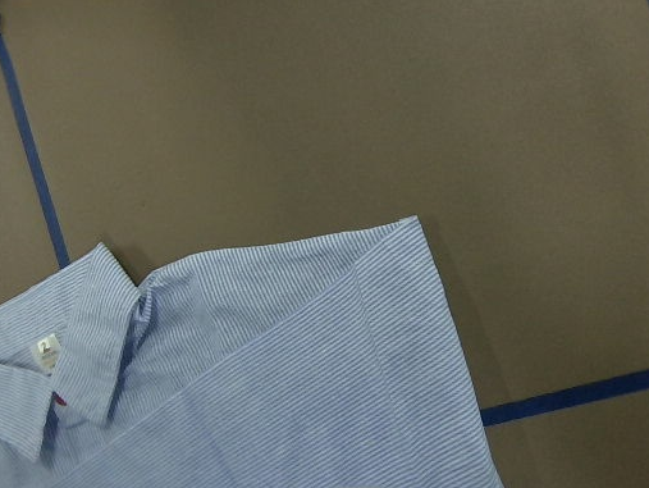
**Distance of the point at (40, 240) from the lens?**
The point at (40, 240) is at a depth of 42 cm.

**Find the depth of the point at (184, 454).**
In this image, the depth of the point at (184, 454) is roughly 39 cm.

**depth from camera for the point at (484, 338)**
The distance from the camera to the point at (484, 338) is 33 cm.

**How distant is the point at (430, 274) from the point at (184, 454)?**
Between the point at (184, 454) and the point at (430, 274), the distance is 20 cm.

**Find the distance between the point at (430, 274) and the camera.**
The depth at the point at (430, 274) is 33 cm.

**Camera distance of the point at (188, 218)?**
The distance between the lens and the point at (188, 218) is 38 cm.

